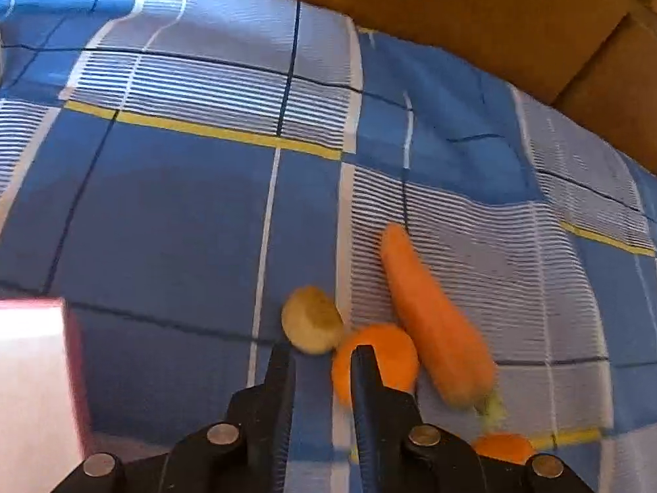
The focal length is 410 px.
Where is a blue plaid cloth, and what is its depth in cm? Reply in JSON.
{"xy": [166, 212], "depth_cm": 18.1}
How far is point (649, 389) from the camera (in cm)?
22.5
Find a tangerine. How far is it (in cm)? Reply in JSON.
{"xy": [394, 351], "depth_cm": 15.6}
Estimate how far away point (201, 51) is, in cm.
22.3
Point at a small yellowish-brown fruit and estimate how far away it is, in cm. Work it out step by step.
Location: (312, 320)
Endpoints: (295, 289), (326, 353)
Span in pixels = sqrt((326 - 295)**2 + (353 - 289)**2) = 71 px
True span ~ 2.9 cm
Distance from the camera = focal length * true span / span in pixels = 410 * 2.9 / 71 = 16.7 cm
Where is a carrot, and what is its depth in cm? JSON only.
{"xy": [432, 318], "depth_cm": 17.7}
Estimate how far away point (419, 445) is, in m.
0.073
